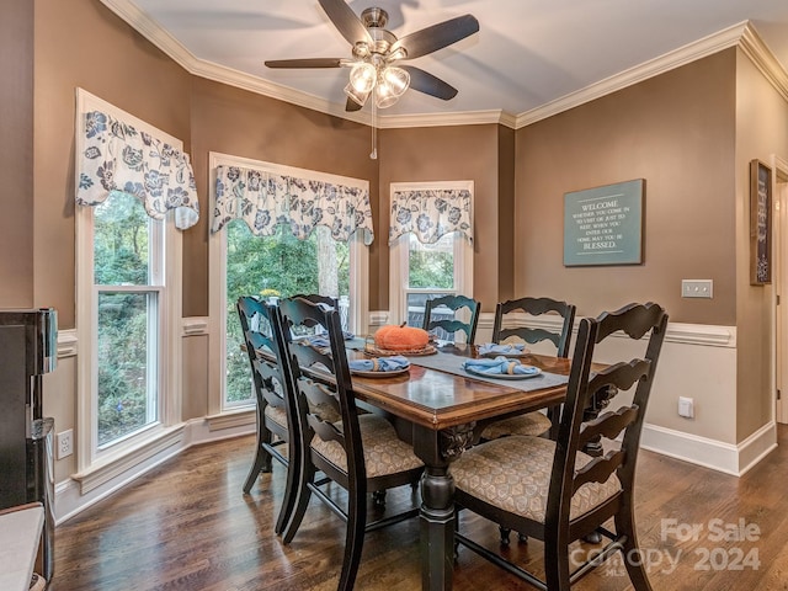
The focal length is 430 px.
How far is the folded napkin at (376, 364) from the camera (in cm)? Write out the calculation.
Edge pixels: (349, 367), (409, 362)
Physical span ≈ 23.8 cm
Apparent span = sqrt((409 - 349)^2 + (367 - 362)^2) = 60 px
Depth = focal length * physical span / apparent span = 430 * 23.8 / 60 = 170.6 cm
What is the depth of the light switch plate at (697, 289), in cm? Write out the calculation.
Edge pixels: (681, 288), (713, 289)
Physical span ≈ 20.2 cm
Apparent span = sqrt((713 - 681)^2 + (289 - 288)^2) = 32 px
Depth = focal length * physical span / apparent span = 430 * 20.2 / 32 = 271.4 cm
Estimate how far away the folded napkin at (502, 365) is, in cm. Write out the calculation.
Edge pixels: (463, 368), (540, 370)
Physical span ≈ 29.1 cm
Apparent span = sqrt((540 - 463)^2 + (370 - 368)^2) = 77 px
Depth = focal length * physical span / apparent span = 430 * 29.1 / 77 = 162.5 cm
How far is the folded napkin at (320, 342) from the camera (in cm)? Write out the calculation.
Edge pixels: (307, 340), (329, 342)
Physical span ≈ 12.0 cm
Apparent span = sqrt((329 - 307)^2 + (342 - 340)^2) = 22 px
Depth = focal length * physical span / apparent span = 430 * 12.0 / 22 = 234.5 cm
